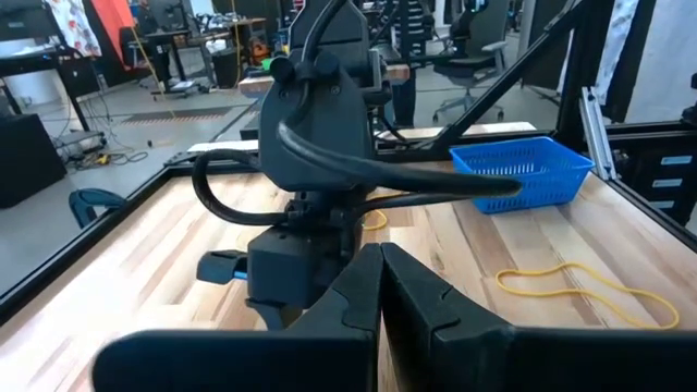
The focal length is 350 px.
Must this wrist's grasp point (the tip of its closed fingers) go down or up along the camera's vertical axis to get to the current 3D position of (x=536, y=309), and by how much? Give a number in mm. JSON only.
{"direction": "down", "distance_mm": 82}

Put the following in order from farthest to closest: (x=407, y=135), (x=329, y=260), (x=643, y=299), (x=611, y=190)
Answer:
(x=407, y=135)
(x=611, y=190)
(x=643, y=299)
(x=329, y=260)

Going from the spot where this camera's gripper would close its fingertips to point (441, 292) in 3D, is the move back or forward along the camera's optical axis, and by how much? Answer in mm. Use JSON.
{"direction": "back", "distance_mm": 37}

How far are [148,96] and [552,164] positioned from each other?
19.831 ft

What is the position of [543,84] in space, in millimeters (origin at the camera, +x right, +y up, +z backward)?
(1962, 1164, -3555)

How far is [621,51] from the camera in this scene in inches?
98.30

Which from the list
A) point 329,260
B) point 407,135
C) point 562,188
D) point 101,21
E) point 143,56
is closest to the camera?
point 329,260

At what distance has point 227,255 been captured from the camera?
0.275 metres

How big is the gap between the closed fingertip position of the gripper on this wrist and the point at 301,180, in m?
0.089

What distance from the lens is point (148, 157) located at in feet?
11.171

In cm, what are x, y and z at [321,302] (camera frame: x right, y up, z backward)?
(-0.6, -2.0, -6.8)

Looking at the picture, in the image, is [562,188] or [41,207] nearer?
[562,188]

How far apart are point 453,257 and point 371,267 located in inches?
13.03

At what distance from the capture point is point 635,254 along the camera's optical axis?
0.369 m

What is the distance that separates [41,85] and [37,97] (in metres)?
0.149

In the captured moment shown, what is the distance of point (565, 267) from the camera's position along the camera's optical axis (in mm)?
363

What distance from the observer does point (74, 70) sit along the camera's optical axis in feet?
12.173

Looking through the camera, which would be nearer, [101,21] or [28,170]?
[28,170]

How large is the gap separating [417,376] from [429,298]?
0.015 metres

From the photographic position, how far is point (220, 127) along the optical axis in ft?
12.957

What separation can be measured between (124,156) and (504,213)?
12.836 ft

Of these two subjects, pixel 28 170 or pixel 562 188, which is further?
pixel 28 170

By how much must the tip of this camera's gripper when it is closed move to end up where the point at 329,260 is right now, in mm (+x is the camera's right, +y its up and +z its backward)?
(-23, -18, -103)

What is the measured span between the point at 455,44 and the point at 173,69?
4.998 meters

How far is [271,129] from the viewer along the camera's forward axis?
0.619 feet

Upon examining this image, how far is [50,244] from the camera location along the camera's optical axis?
2223 mm

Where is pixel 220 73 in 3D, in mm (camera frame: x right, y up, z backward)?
(-2030, 1956, -5475)
